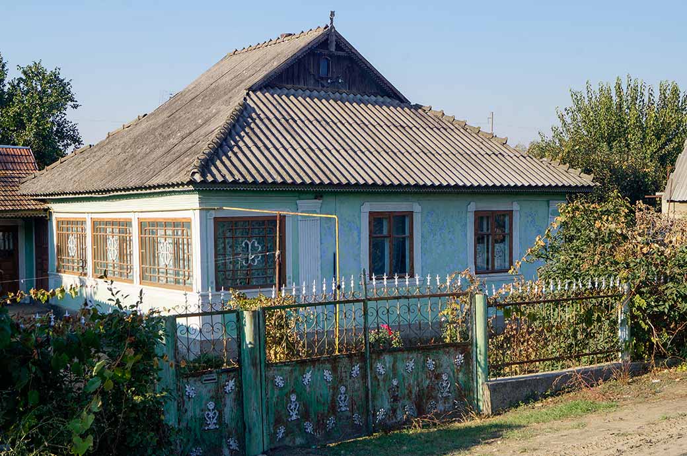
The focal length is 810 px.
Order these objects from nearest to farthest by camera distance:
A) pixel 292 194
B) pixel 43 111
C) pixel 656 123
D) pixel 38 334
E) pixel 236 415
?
1. pixel 38 334
2. pixel 236 415
3. pixel 292 194
4. pixel 43 111
5. pixel 656 123

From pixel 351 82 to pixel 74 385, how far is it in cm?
1401

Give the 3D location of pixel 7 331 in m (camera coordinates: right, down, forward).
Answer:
(-2.66, 0.82, 6.40)

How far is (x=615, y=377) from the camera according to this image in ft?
35.8

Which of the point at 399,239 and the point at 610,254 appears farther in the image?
the point at 399,239

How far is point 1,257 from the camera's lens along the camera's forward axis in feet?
67.7

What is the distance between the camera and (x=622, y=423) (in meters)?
8.93

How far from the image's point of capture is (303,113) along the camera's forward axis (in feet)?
58.3

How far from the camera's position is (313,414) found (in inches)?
345

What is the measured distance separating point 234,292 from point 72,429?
180 inches

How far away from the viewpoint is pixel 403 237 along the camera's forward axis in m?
16.2

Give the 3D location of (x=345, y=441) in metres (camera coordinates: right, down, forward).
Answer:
(0.03, 2.36, 8.95)

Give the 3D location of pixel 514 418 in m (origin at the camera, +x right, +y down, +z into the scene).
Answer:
(2.00, 2.23, 9.47)

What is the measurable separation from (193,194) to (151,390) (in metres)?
6.85

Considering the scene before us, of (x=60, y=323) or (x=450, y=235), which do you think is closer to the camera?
(x=60, y=323)

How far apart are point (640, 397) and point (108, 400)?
664 centimetres

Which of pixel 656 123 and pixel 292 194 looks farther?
pixel 656 123

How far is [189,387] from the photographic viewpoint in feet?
26.2

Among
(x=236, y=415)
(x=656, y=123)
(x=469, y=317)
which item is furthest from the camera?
(x=656, y=123)

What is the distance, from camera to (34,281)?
21.0m

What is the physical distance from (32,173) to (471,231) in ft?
40.4

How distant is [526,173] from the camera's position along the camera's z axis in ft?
58.8

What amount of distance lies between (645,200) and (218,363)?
2583 centimetres
